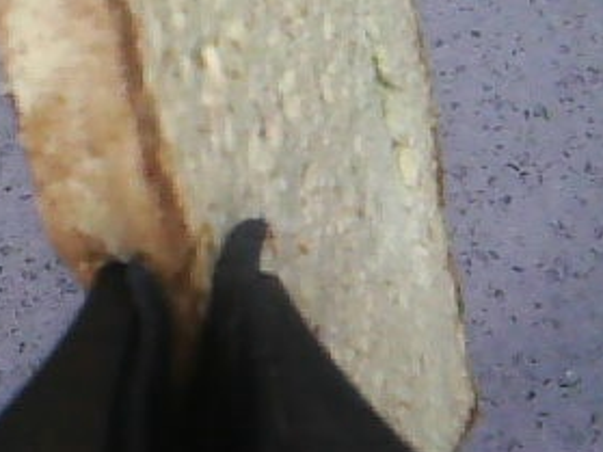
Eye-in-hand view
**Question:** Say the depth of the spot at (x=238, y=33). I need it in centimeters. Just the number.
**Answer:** 13

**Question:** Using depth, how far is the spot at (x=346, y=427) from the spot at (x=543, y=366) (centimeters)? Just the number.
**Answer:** 20

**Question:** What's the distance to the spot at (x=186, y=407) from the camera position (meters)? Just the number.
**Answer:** 0.12

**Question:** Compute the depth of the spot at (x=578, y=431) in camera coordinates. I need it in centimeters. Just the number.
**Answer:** 27

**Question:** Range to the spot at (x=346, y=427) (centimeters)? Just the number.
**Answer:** 9

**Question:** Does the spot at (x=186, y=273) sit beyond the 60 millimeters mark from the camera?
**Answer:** Yes

